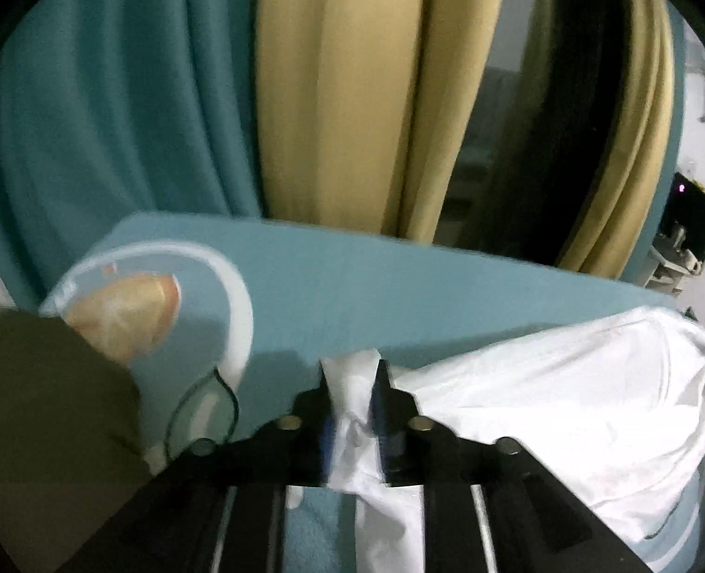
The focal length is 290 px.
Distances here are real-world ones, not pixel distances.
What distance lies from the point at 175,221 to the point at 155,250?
0.070 meters

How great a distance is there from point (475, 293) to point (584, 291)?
0.216 meters

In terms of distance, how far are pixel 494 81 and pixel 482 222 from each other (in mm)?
542

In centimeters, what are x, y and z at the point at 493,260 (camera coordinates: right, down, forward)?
(18.8, -3.5, 35.3)

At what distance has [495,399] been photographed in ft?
0.617

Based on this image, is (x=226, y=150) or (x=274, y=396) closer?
(x=274, y=396)

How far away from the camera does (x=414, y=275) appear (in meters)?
0.306

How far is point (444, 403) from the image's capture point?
0.185 m

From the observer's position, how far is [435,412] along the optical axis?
0.181 metres

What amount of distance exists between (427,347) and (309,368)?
10.0 centimetres

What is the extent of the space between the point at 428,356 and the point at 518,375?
8.1 cm

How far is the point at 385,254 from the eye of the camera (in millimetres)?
329

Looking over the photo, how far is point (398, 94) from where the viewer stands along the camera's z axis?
0.906ft

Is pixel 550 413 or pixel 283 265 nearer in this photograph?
pixel 550 413

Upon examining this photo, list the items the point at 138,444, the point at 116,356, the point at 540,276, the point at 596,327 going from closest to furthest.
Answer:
the point at 138,444 < the point at 116,356 < the point at 596,327 < the point at 540,276

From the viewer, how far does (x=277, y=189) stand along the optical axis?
1.220 ft

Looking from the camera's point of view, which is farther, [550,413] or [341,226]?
[341,226]

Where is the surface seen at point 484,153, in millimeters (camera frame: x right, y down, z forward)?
(461, -469, 855)

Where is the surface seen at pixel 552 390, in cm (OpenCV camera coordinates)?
(17.8, 9.1, 19.9)

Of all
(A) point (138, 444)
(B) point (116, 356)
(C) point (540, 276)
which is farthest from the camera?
(C) point (540, 276)

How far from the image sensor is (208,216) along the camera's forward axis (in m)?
0.349

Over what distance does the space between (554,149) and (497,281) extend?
800 mm

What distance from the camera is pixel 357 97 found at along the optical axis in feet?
0.897
